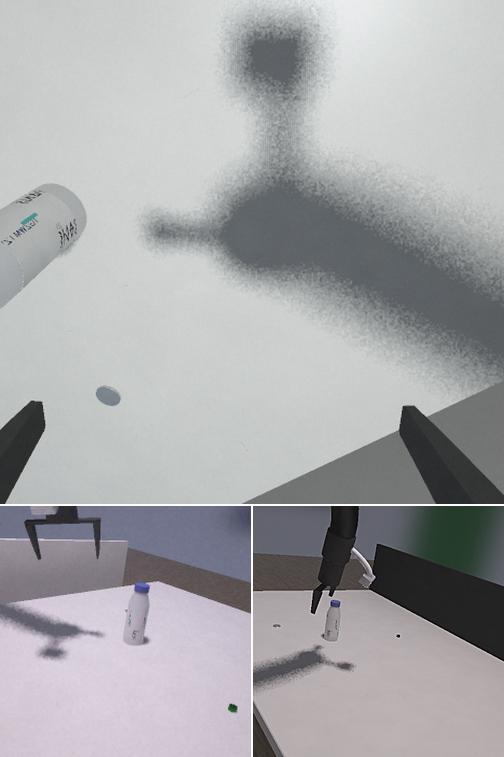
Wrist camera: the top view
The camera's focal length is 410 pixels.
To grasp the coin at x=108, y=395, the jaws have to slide left.
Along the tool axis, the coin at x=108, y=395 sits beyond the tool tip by 215 millimetres.
